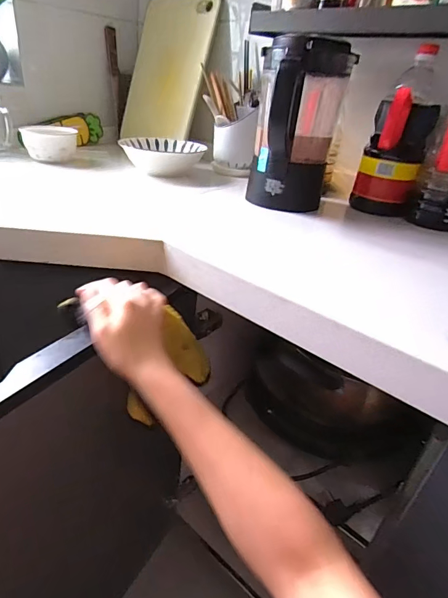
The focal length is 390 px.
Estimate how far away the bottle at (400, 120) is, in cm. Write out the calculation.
Edge pixels: (432, 43), (372, 214)
Physical span ≈ 33.6 cm
Span in pixels = √((432 − 372)² + (214 − 43)²) = 181 px
Distance from the camera = focal length × physical span / span in pixels = 390 × 33.6 / 181 = 72.4 cm
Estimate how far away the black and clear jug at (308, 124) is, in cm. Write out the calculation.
Edge pixels: (315, 36), (294, 213)
Physical span ≈ 31.2 cm
Span in pixels = √((315 − 294)² + (213 − 36)²) = 178 px
Distance from the camera = focal length × physical span / span in pixels = 390 × 31.2 / 178 = 68.4 cm
